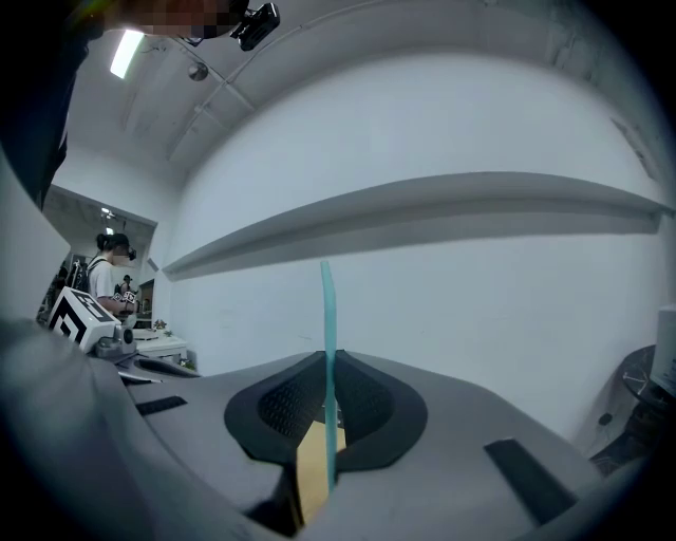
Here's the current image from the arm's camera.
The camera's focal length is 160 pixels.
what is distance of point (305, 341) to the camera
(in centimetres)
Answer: 62.4 centimetres.
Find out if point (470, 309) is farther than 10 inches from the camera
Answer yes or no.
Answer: Yes.
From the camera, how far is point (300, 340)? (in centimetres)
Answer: 63.4 centimetres.
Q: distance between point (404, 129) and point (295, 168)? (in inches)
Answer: 18.3 inches.
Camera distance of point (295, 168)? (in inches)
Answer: 24.2 inches.
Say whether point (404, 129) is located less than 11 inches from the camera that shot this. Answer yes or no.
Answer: No.
